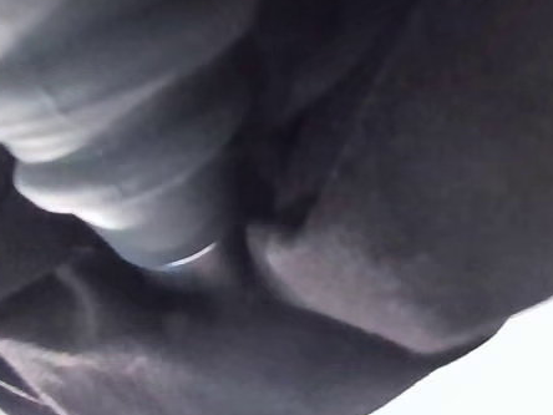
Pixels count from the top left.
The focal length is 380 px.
Operator: Give me the range from the camera to the surface at column 491, row 171.
Robot: Around 5.4 centimeters
Operator: Give me the range from the camera to the surface at column 113, row 345.
Robot: Around 7.6 centimeters
Operator: Where along the depth axis is the surface at column 249, row 396, counting from the camera?
Robot: Around 7.3 centimeters
Operator: What depth does the camera see the surface at column 233, row 62 at?
Robot: Around 6.3 centimeters
Operator: i need the depth for the surface at column 341, row 117
Robot: Around 5.7 centimeters
